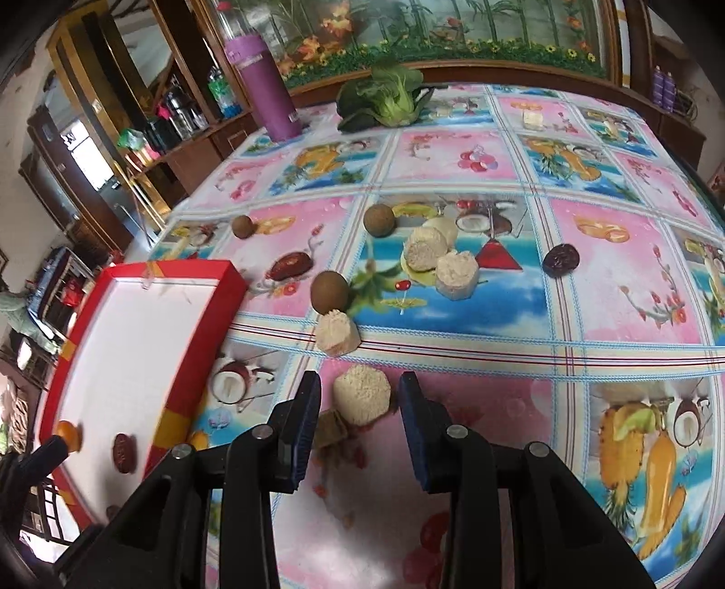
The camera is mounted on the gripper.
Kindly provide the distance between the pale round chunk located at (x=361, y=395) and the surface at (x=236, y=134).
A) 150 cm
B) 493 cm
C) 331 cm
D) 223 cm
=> A
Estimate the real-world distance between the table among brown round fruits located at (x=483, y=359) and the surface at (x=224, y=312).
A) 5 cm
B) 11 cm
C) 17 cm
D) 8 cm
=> C
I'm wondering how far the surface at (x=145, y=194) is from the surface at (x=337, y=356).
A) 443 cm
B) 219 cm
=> B
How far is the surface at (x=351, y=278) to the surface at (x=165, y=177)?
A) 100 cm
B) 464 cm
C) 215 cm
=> C
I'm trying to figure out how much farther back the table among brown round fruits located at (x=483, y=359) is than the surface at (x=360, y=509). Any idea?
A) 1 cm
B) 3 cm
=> B
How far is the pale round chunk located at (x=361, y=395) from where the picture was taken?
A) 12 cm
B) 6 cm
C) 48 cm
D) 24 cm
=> A
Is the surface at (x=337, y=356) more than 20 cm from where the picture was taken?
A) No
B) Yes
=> A
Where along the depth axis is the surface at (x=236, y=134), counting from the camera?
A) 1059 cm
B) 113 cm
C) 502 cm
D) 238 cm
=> B
